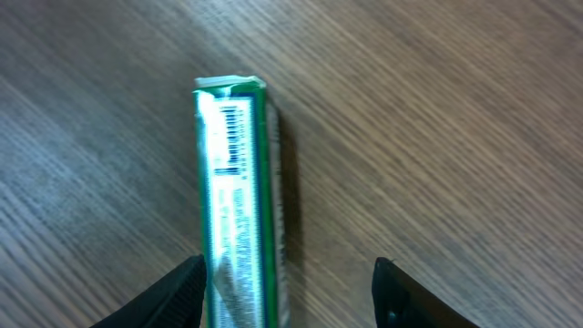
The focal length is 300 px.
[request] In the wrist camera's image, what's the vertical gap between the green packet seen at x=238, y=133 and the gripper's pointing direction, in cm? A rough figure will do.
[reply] 4 cm up
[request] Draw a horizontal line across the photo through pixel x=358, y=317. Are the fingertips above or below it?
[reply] above
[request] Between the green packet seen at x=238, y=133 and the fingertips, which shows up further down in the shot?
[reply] the fingertips
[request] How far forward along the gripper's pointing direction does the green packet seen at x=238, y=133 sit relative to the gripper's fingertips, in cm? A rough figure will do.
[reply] 2 cm
